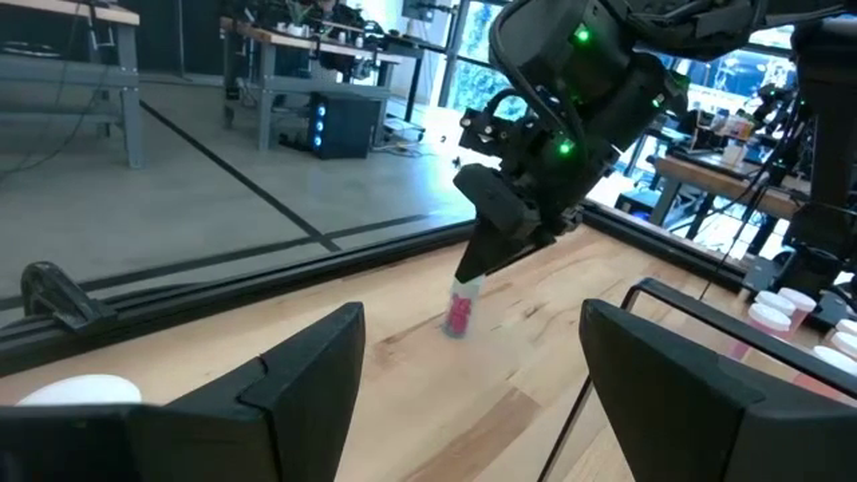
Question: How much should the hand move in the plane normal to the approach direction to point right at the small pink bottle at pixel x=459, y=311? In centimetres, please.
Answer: right: 1.3 cm, down: 13.2 cm

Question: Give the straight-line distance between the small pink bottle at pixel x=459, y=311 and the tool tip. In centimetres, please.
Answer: around 27.9 cm

